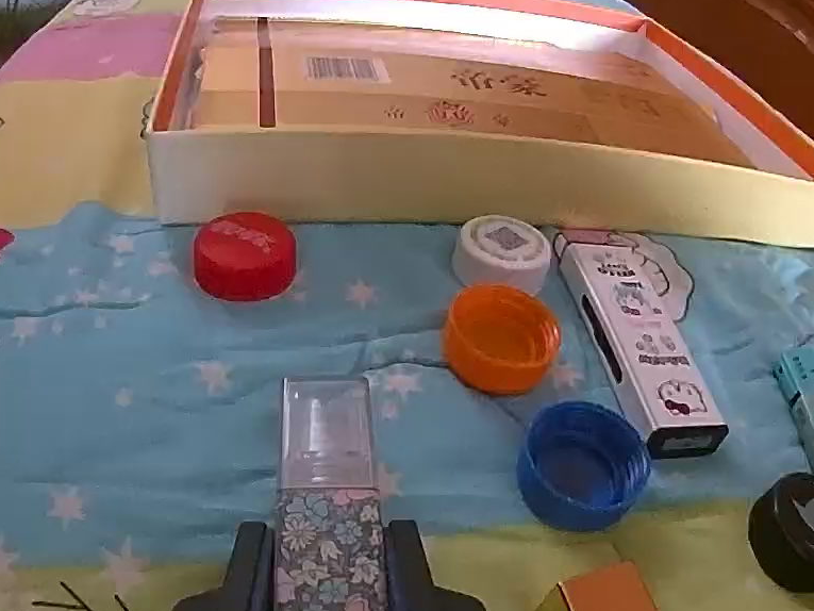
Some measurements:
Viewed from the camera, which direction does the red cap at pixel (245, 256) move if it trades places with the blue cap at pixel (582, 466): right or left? Right
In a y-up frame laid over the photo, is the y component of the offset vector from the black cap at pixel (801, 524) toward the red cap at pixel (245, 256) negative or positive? Positive
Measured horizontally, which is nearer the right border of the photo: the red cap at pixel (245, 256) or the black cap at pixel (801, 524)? The black cap
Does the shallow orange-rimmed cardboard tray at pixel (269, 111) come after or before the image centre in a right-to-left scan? After
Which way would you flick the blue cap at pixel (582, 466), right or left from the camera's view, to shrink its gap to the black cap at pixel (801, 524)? Right
